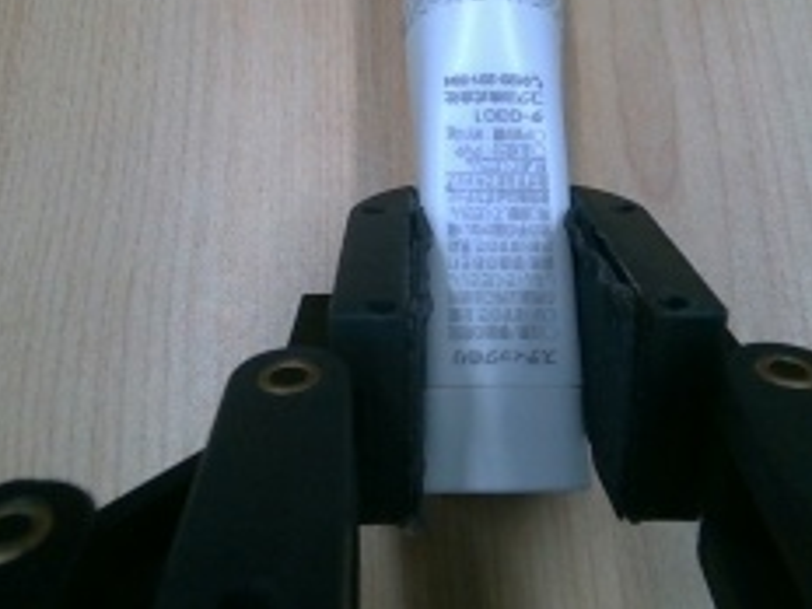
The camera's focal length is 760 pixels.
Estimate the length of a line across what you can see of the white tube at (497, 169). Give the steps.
Real size: about 1.6 cm
Endpoints: (421, 173), (565, 167)
Size in pixels = sqrt((565 - 421)^2 + (173 - 167)^2) = 144 px
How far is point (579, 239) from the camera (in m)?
0.082
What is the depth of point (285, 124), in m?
0.123
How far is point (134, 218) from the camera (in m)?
0.117
